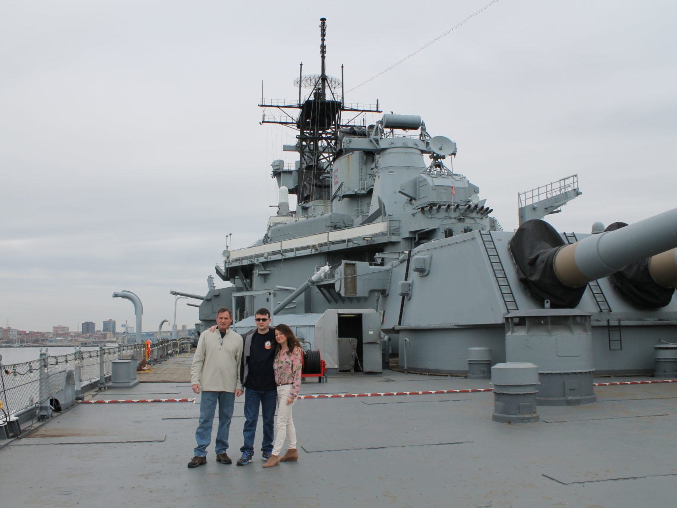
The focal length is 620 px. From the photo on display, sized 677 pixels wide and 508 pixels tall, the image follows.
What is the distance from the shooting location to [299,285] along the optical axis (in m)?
21.7

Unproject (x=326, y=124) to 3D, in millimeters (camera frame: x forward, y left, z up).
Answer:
(39780, 736, 8267)

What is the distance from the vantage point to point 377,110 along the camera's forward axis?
140 feet

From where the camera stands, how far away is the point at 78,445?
5.77 meters

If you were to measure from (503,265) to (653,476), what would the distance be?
7689 millimetres

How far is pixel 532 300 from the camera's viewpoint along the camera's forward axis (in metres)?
11.3

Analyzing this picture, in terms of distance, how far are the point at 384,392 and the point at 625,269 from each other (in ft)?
17.5

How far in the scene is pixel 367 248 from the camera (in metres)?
20.2

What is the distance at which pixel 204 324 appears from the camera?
29045mm

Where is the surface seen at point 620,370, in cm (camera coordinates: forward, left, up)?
(1133, -512, -212)

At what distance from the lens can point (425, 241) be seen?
19.2 meters

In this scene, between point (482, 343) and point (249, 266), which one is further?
point (249, 266)

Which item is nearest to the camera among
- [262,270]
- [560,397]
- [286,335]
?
[286,335]

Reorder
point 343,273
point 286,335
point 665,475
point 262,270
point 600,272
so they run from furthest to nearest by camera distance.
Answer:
1. point 262,270
2. point 343,273
3. point 600,272
4. point 286,335
5. point 665,475

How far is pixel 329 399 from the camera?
9.13m

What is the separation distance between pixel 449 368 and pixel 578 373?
15.1 ft

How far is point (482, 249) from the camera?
1194 cm

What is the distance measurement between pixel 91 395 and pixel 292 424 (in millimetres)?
6288

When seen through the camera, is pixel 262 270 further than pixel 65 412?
Yes

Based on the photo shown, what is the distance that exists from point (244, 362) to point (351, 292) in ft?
33.3

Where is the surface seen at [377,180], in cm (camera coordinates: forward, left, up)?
(2106, -131, 247)

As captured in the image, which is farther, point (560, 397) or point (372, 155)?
point (372, 155)

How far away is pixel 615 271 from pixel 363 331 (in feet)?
18.5
